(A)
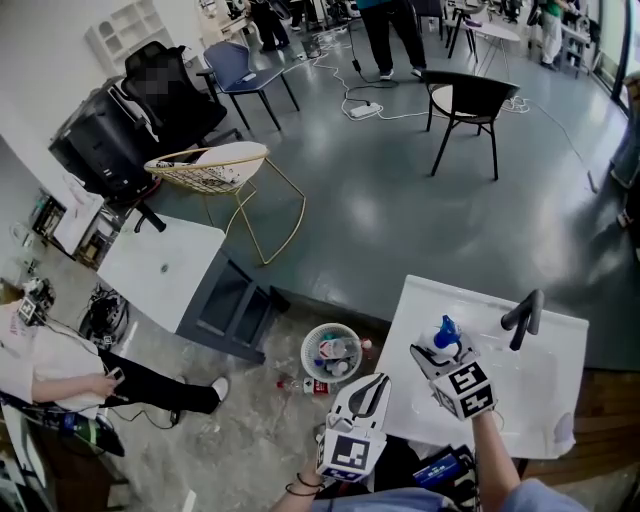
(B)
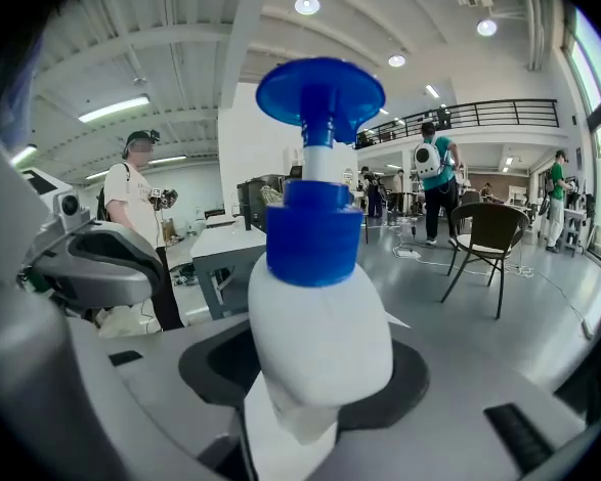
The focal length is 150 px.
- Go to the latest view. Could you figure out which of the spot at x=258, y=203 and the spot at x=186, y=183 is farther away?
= spot at x=186, y=183
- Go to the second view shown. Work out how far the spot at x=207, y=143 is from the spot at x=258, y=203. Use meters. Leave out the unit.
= 3.46
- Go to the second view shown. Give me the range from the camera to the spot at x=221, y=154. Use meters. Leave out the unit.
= 2.27
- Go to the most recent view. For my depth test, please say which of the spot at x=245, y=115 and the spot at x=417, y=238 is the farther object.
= spot at x=245, y=115
